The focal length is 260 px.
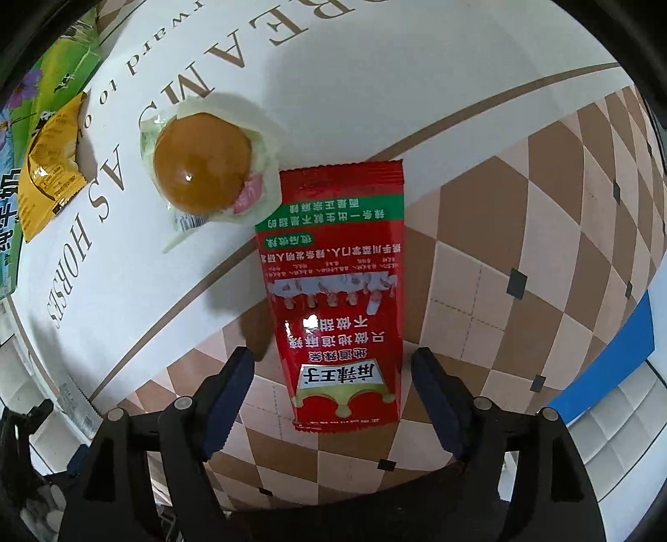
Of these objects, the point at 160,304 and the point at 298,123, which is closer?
the point at 298,123

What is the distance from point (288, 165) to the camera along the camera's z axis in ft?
0.311

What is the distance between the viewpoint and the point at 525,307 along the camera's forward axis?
0.363 ft

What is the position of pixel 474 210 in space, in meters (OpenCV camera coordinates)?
(0.061, -0.031, 0.096)

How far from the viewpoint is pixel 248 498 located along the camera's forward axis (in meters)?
0.190

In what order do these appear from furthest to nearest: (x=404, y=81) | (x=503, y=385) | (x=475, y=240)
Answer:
(x=503, y=385), (x=475, y=240), (x=404, y=81)

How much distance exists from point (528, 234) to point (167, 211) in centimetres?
17.6

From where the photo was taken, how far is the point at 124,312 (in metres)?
0.122

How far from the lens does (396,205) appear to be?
0.306ft

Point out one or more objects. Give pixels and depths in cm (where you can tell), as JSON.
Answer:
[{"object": "red snack packet", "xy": [338, 300], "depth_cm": 10.5}, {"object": "yellow packet", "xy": [48, 167]}]

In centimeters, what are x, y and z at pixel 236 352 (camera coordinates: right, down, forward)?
(-4.3, 3.1, 10.7)

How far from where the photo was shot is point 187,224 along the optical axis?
4.10 inches

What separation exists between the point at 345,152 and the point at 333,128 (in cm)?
1.2

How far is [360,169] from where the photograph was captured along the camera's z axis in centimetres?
9.1

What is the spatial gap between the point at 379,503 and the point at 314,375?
0.534 feet

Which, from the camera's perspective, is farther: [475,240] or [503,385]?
[503,385]

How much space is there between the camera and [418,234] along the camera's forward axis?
10.2 centimetres

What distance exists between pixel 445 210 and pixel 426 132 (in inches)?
1.34
